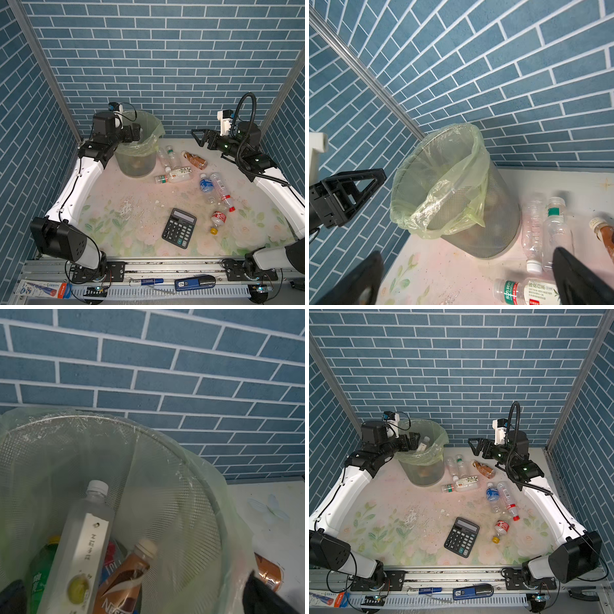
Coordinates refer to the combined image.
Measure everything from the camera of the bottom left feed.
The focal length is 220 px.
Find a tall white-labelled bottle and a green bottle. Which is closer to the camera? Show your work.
Tall white-labelled bottle: at (83, 562), depth ≈ 23.3 cm
Green bottle: at (41, 574), depth ≈ 36.6 cm
Depths: 23.3 < 36.6
Closer: tall white-labelled bottle
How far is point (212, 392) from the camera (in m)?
0.439
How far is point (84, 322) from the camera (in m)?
0.307
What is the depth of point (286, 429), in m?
0.578
